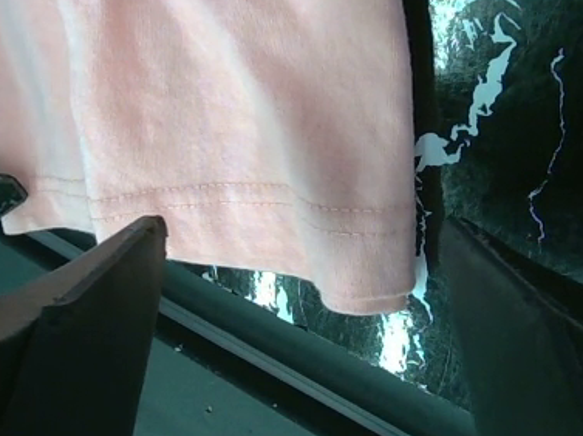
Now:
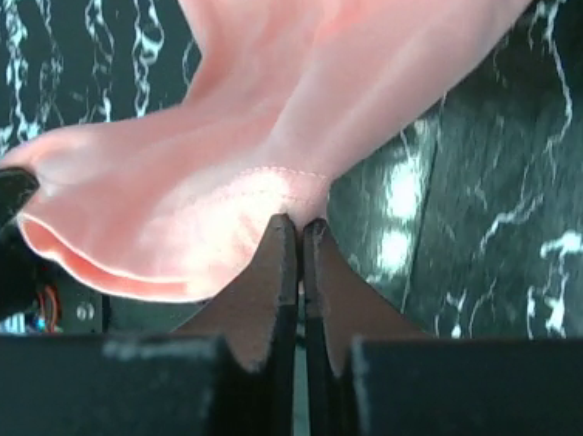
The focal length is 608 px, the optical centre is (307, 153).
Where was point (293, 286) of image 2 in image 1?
on the gripper
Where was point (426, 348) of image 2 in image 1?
on the gripper
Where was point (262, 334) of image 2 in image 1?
on the gripper
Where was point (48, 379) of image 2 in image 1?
on the gripper
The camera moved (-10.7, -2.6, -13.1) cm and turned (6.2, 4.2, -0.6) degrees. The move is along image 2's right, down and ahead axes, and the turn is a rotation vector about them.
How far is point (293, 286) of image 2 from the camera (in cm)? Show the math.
Match in image 1: it moves with the camera, so can't triangulate
Depth ≈ 10.1 cm
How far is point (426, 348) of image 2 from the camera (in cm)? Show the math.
Match in image 1: it moves with the camera, so can't triangulate
Depth ≈ 3.4 cm
